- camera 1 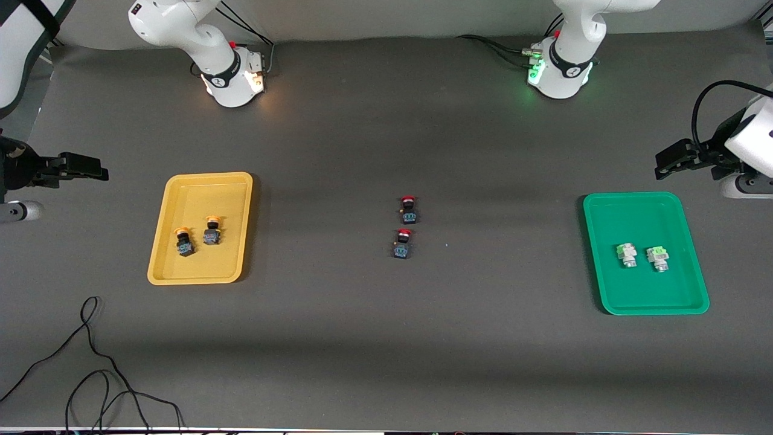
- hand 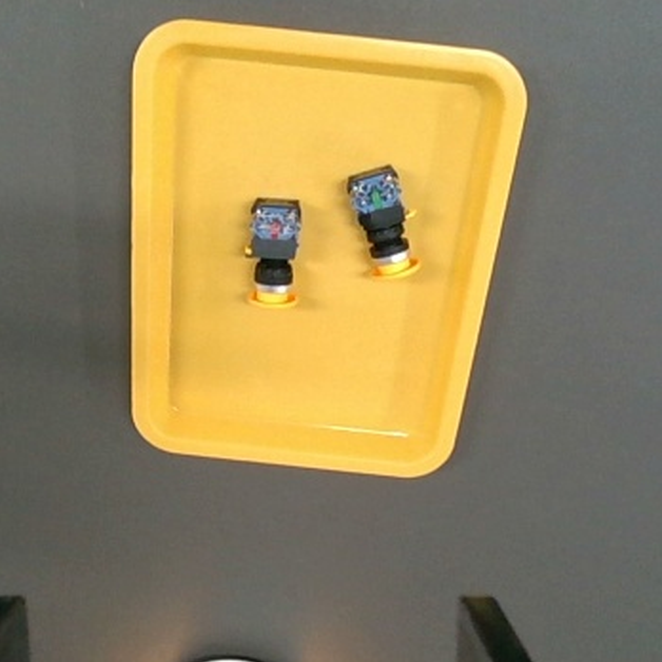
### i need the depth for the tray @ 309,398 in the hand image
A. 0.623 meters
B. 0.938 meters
A

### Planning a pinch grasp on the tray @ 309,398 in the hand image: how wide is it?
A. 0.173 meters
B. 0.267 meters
B

